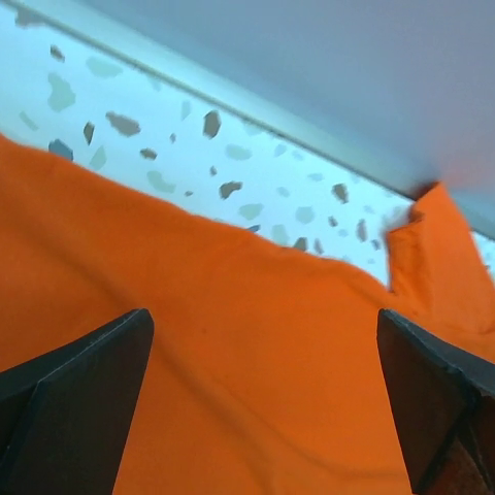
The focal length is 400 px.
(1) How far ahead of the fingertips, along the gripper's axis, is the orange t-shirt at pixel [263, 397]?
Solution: Around 34 millimetres to go.
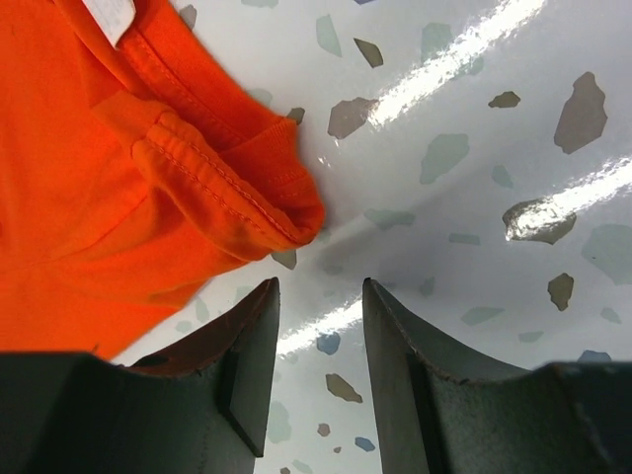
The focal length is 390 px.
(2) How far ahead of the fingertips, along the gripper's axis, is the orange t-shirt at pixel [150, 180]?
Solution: Around 37 millimetres to go.
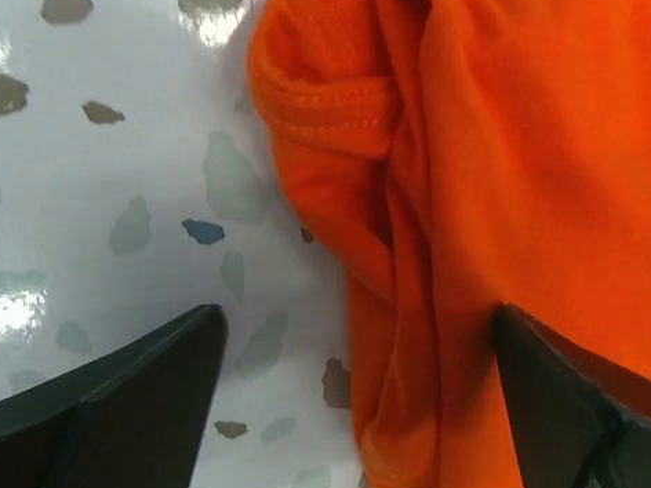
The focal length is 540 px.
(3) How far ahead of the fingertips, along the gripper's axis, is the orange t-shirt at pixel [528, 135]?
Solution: Around 28 millimetres to go.
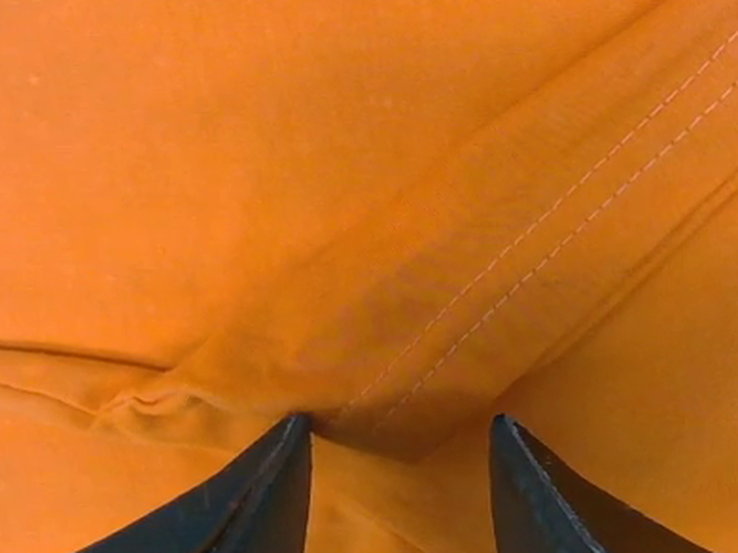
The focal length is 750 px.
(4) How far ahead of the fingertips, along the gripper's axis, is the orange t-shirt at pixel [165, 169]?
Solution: Around 56 millimetres to go.
